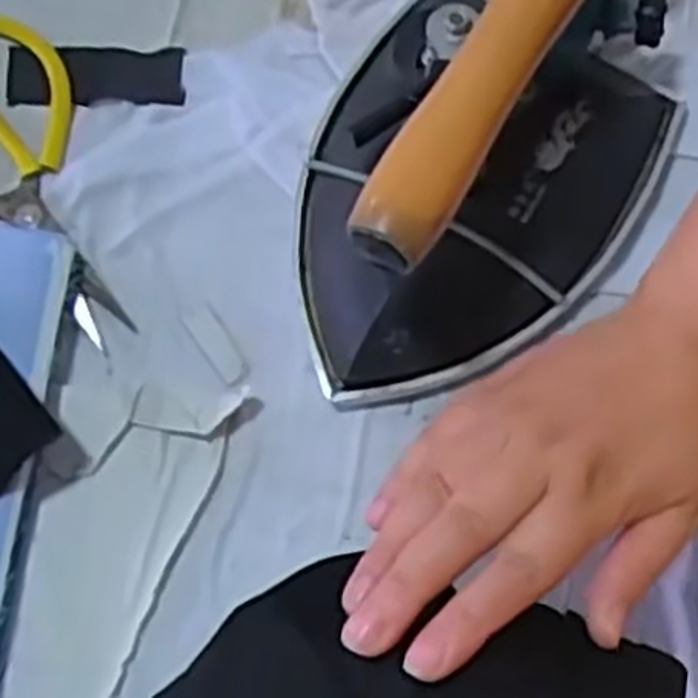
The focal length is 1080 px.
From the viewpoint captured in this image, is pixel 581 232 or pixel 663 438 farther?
pixel 581 232

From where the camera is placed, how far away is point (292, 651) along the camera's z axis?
12.90 inches

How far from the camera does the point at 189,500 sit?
465mm

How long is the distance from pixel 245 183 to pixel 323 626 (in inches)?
9.60

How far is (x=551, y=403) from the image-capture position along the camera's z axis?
0.354m

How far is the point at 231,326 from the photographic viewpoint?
0.493m

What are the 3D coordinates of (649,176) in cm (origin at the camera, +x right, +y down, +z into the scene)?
(14.2, -8.1, 51.1)

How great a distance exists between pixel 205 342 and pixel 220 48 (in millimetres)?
152

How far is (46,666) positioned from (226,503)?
3.93 inches

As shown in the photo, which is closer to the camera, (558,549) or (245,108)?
(558,549)

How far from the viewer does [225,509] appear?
0.464m

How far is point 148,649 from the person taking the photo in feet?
1.455

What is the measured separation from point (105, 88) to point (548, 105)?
0.210 meters

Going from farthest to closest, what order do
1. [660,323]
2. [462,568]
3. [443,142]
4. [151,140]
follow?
[151,140] > [443,142] > [660,323] > [462,568]

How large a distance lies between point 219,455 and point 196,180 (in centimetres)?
13.3

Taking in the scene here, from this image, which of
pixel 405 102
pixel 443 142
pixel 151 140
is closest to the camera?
pixel 443 142

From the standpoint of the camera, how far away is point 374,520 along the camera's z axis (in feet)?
1.213

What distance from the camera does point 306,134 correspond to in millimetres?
524

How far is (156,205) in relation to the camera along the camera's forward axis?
1.677ft

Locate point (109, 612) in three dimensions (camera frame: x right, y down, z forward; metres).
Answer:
(-0.101, 0.111, 0.451)

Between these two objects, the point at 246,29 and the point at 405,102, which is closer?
the point at 405,102

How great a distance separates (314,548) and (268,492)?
32mm

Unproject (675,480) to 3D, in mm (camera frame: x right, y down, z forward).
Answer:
(105, 42, 340)
